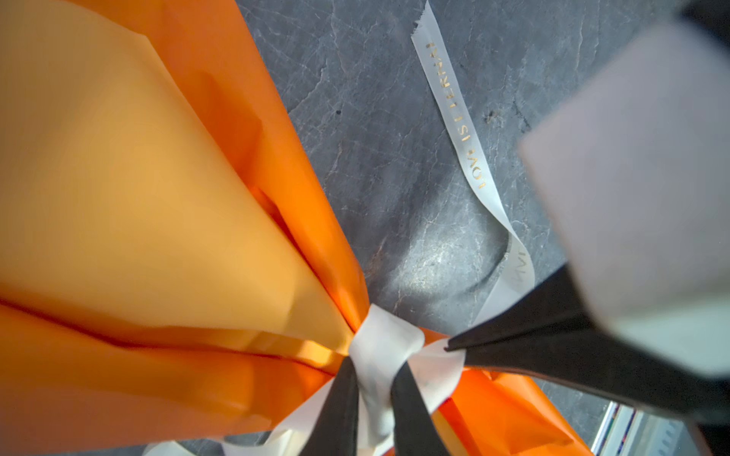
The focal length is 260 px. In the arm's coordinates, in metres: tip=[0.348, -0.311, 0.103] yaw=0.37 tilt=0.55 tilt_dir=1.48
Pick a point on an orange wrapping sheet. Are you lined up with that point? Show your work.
Orange wrapping sheet: at (234, 393)
Spot straight below the gripper: (367, 372)
Error right in the picture ≈ -0.047 m
Error up in the picture ≈ -0.008 m
Picture right, in the arm's axes = (cos(yaw), sin(yaw)) = (cos(0.37), sin(0.37)) = (0.932, 0.362)
Picture up, in the arm's axes = (-sin(yaw), cos(yaw)) = (-0.362, 0.932)
Move = error right * picture right + error up * picture up = -0.047 * (0.932, 0.362) + (-0.008) * (-0.362, 0.932) = (-0.041, -0.024) m
New position = tip + move = (0.348, -0.311) + (-0.041, -0.024) = (0.307, -0.335) m
Length of the move = sqrt((-0.041)^2 + (-0.024)^2) = 0.048 m
Lined up (within 0.02 m)? 0.048 >= 0.02, so no
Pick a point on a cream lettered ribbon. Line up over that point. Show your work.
Cream lettered ribbon: at (472, 165)
Spot straight below the gripper: (367, 372)
Error right in the picture ≈ 0.110 m
Error up in the picture ≈ 0.097 m
Picture right, in the arm's axes = (cos(yaw), sin(yaw)) = (cos(0.37), sin(0.37)) = (0.932, 0.362)
Picture up, in the arm's axes = (-sin(yaw), cos(yaw)) = (-0.362, 0.932)
Move = error right * picture right + error up * picture up = 0.110 * (0.932, 0.362) + 0.097 * (-0.362, 0.932) = (0.067, 0.130) m
New position = tip + move = (0.348, -0.311) + (0.067, 0.130) = (0.415, -0.181) m
Length of the move = sqrt(0.067^2 + 0.130^2) = 0.146 m
Lined up to begin with (within 0.02 m)? 0.146 >= 0.02, so no
